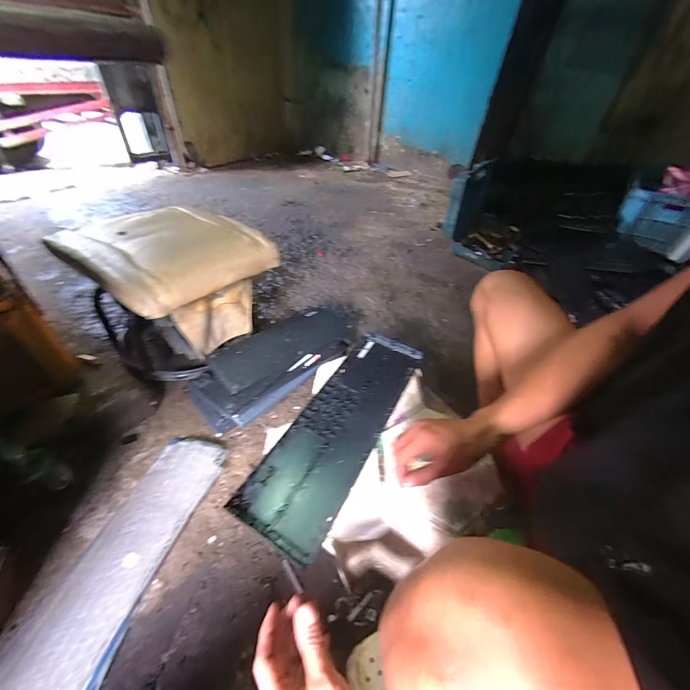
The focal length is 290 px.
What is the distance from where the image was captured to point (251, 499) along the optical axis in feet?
1.43

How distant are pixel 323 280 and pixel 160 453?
0.94 metres

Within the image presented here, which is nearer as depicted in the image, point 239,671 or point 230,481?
point 239,671

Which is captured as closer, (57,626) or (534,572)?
(534,572)

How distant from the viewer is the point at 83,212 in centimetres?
183.7

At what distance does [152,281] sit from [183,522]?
1.700 feet

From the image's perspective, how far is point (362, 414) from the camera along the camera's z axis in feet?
1.82

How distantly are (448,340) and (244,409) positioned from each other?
0.76 metres

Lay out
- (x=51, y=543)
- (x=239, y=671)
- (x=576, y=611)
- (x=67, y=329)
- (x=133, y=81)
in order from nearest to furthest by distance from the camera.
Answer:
(x=576, y=611)
(x=239, y=671)
(x=51, y=543)
(x=67, y=329)
(x=133, y=81)

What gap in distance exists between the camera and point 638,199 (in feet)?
4.81

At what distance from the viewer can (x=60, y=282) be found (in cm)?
123.2

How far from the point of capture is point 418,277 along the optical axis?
4.723ft

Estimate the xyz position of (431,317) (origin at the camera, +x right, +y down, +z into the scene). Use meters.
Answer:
(0.358, -0.113, 1.217)

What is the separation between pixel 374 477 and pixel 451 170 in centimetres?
254.9

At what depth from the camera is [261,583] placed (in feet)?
1.84

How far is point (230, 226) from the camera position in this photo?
2.856 feet

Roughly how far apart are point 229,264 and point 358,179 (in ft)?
6.98

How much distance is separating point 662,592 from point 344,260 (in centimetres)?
148.9

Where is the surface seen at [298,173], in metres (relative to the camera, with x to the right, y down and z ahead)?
(-0.401, -1.459, 2.517)

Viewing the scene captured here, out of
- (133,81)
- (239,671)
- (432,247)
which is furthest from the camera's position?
(133,81)

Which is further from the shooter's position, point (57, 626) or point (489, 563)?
point (57, 626)

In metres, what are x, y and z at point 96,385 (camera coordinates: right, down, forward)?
(-0.745, 0.122, 0.885)

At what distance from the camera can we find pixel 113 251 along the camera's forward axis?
704 millimetres
